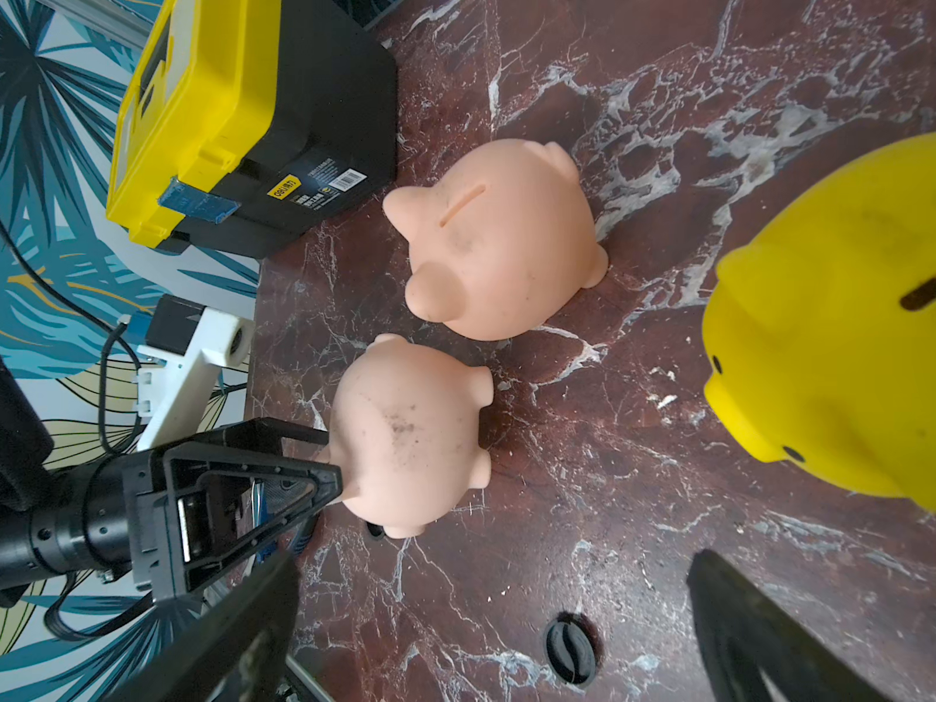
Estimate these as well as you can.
gripper centering move for the yellow piggy bank at pixel column 884, row 315: right 10.6 cm; up 4.7 cm
